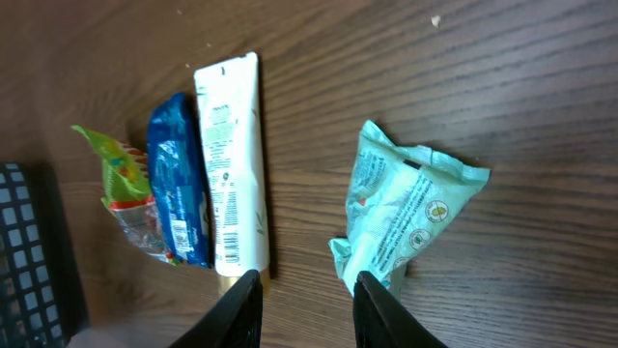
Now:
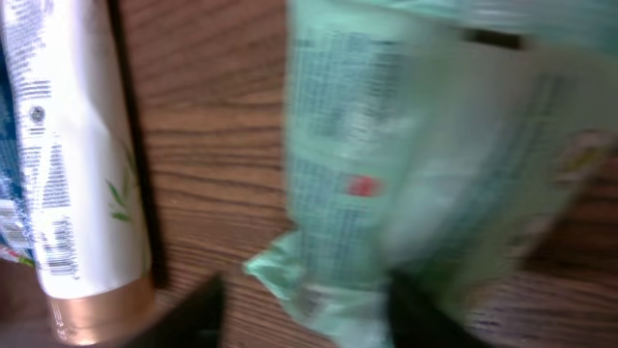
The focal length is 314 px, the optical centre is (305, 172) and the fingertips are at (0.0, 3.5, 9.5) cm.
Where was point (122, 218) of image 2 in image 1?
[261, 233]
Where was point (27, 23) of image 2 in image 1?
[221, 128]
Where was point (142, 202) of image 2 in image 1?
[267, 224]
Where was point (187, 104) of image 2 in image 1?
[300, 170]
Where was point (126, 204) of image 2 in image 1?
[263, 225]
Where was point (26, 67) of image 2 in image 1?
[220, 151]
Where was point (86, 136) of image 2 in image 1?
[248, 188]
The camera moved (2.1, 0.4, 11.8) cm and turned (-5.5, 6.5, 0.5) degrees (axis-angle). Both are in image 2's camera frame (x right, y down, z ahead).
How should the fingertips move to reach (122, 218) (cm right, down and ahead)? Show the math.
Match in image 1: (261, 233)
Lens distortion: small
Without the rotation = (261, 233) rotated by (5.5, -6.5, -0.5) degrees = (225, 204)
Shift in x = 225 - 122 = 103 px
Pixels from centre = 225 - 305 = -80 px
Depth = (focal length * move right - pixels from centre * move ahead) / shift = (314 * 2.1 - (-80) * 11.8) / 103 = (659.4 - (-944)) / 103 = 1603.4 / 103 = 15.6 cm
Right of the camera: about -9.3 cm
Down from the camera: about 2.3 cm
From the fingertips = (right, down, depth) - fingertips = (-9.3, 2.3, 15.6) - (0.0, 3.5, 9.5) = (-9.3, -1.2, 6.1) cm
Would the fingertips close on that exact spot? no
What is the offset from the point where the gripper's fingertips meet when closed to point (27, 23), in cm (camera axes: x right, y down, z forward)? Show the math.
Match in image 1: (221, 128)
Lens distortion: small
Without the rotation = (221, 128) rotated by (5.5, -6.5, -0.5) degrees = (179, 95)
Shift in x = 179 - 27 = 152 px
Pixels from centre = 179 - 305 = -126 px
Depth = (focal length * move right - pixels from centre * move ahead) / shift = (314 * 2.1 - (-126) * 11.8) / 152 = (659.4 - (-1486.8)) / 152 = 2146.2 / 152 = 14.1 cm
Right of the camera = (x - centre x) * depth / focal length = (27 - 305) * 14.1 / 314 = -12.5 cm
Down from the camera = (y - centre y) * depth / focal length = (23 - 172) * 14.1 / 314 = -6.7 cm
From the fingertips = (right, down, depth) - fingertips = (-12.5, -6.7, 14.1) - (0.0, 3.5, 9.5) = (-12.5, -10.2, 4.6) cm
Would the fingertips close on that exact spot? no
